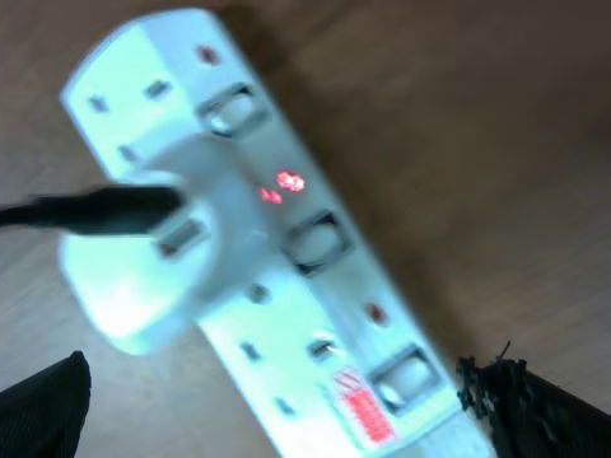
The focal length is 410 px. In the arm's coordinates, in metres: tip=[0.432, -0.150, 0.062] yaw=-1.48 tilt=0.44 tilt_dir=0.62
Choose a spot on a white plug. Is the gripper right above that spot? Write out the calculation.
White plug: pixel (147, 275)
Spot straight below the gripper: (320, 323)
Offset right in the picture: about -0.046 m
Offset up in the picture: about 0.019 m
Picture right, in the arm's axes = (cos(yaw), sin(yaw)) = (cos(-1.48), sin(-1.48)) = (0.091, -0.996)
Picture up, in the arm's axes = (-sin(yaw), cos(yaw)) = (0.996, 0.091)
Move = offset right * picture right + offset up * picture up = -0.046 * (0.091, -0.996) + 0.019 * (0.996, 0.091) = (0.015, 0.048) m
New position = tip + move = (0.432, -0.150) + (0.015, 0.048) = (0.447, -0.102) m
Length of the move = sqrt(0.015^2 + 0.048^2) = 0.050 m
Lined up (within 0.02 m)? 0.050 >= 0.02, so no
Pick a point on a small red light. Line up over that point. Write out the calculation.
Small red light: pixel (292, 185)
Spot straight below the gripper: (320, 323)
Offset right in the picture: about -0.011 m
Offset up in the picture: about 0.047 m
Picture right, in the arm's axes = (cos(yaw), sin(yaw)) = (cos(-1.48), sin(-1.48)) = (0.091, -0.996)
Picture up, in the arm's axes = (-sin(yaw), cos(yaw)) = (0.996, 0.091)
Move = offset right * picture right + offset up * picture up = -0.011 * (0.091, -0.996) + 0.047 * (0.996, 0.091) = (0.046, 0.015) m
New position = tip + move = (0.432, -0.150) + (0.046, 0.015) = (0.478, -0.135) m
Length of the move = sqrt(0.046^2 + 0.015^2) = 0.048 m
Lined up before moving (within 0.02 m)? 0.048 >= 0.02, so no
